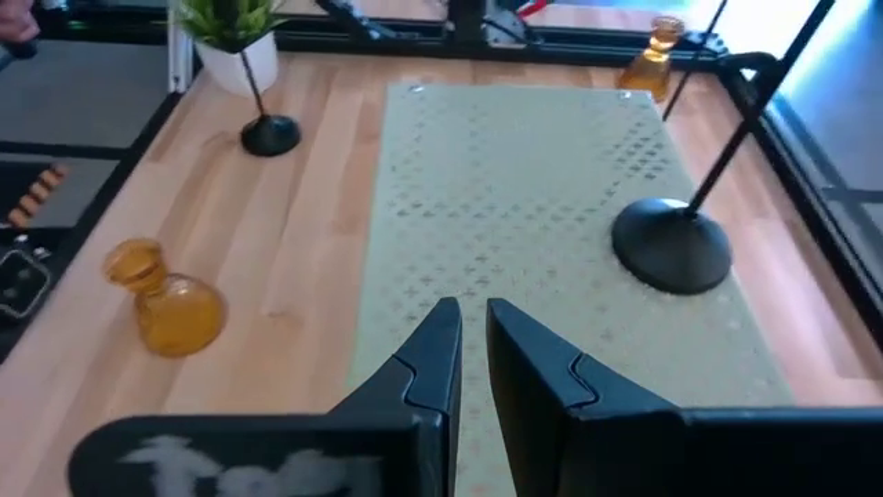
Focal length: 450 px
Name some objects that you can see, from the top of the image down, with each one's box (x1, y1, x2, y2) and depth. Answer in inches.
- potted green plant: [175, 0, 279, 95]; 19.6 in
- black candlestick holder: [611, 0, 835, 295]; 10.0 in
- amber glass vase: [617, 17, 684, 102]; 22.8 in
- black candlestick holder: [240, 50, 301, 157]; 20.0 in
- light green table runner: [349, 84, 791, 497]; 11.6 in
- amber glass vase: [103, 239, 225, 358]; 13.8 in

